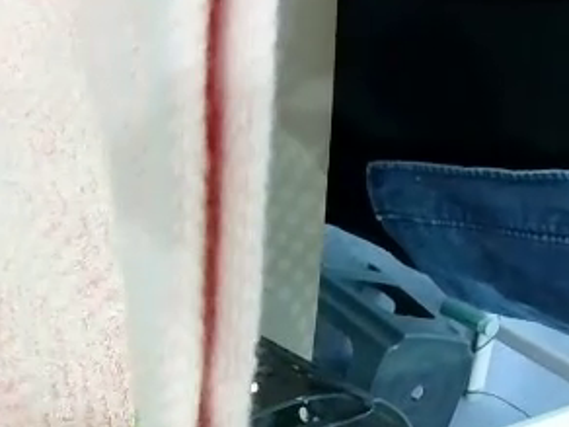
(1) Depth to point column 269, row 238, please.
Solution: Approx. 63.5 centimeters.
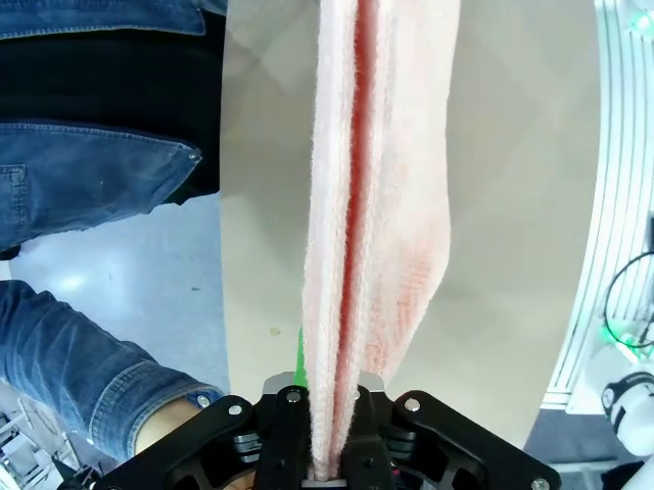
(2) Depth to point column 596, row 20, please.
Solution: Approx. 37.4 centimeters.
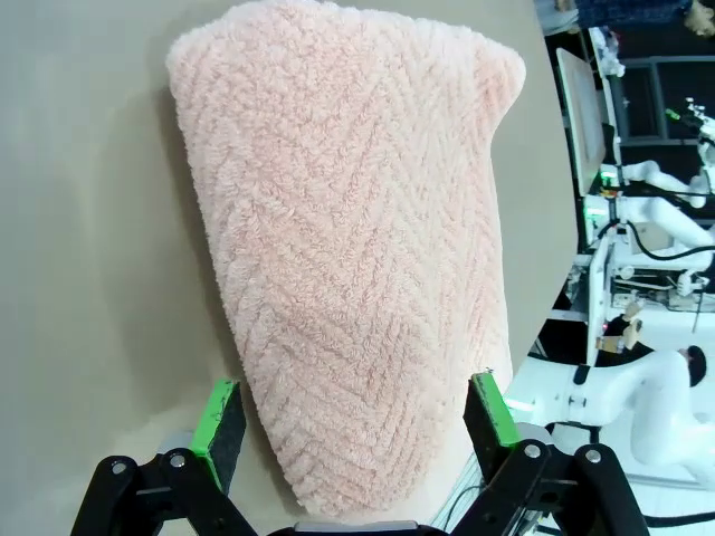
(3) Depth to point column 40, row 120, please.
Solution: Approx. 10.3 centimeters.
